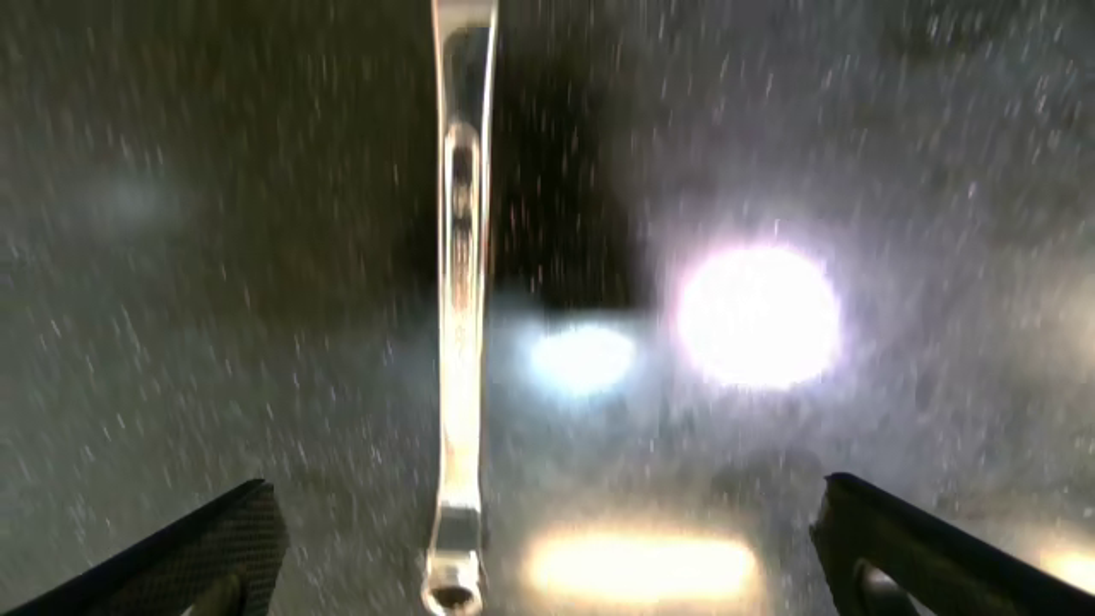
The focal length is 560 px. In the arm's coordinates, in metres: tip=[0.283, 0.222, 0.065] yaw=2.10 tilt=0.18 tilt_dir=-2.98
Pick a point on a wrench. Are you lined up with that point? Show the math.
Wrench: pixel (457, 293)
Where the gripper would land: (537, 378)
Offset right in the picture ≈ -0.020 m
Offset up in the picture ≈ 0.025 m
Picture right, in the arm's axes = (cos(yaw), sin(yaw)) = (cos(2.10), sin(2.10)) = (-0.505, 0.863)
Picture up, in the arm's axes = (-sin(yaw), cos(yaw)) = (-0.863, -0.505)
Move = offset right · picture right + offset up · picture up = -0.020 · (-0.505, 0.863) + 0.025 · (-0.863, -0.505) = (-0.011, -0.030) m
Target = tip + move = (0.283, 0.222) + (-0.011, -0.030) = (0.272, 0.192) m
Distance to move = √((-0.011)² + (-0.030)²) = 0.032 m
Lined up (within 0.02 m)? 0.032 ≥ 0.02, so no
